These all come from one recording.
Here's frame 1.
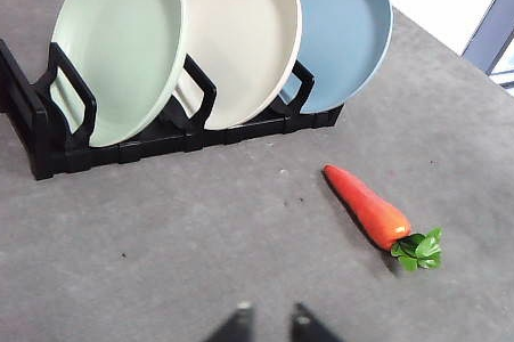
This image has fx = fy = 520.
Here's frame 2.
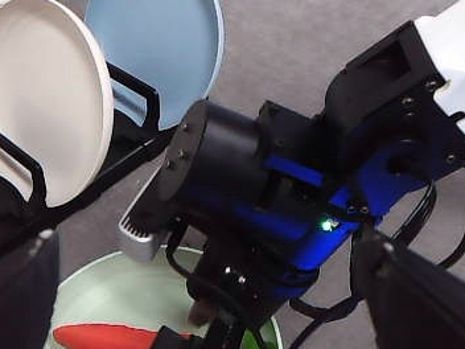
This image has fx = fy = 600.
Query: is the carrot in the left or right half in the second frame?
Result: left
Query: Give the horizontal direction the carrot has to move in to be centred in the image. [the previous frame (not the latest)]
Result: left
